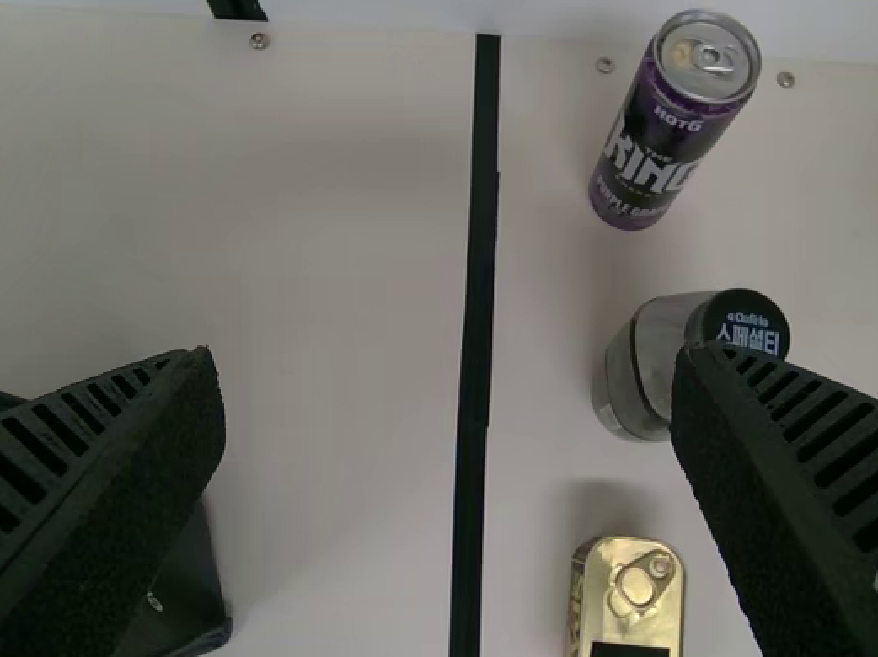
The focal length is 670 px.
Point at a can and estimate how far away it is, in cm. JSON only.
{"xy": [698, 73], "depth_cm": 32.1}
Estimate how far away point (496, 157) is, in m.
0.47
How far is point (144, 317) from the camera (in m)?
0.42
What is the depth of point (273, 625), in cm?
37.8
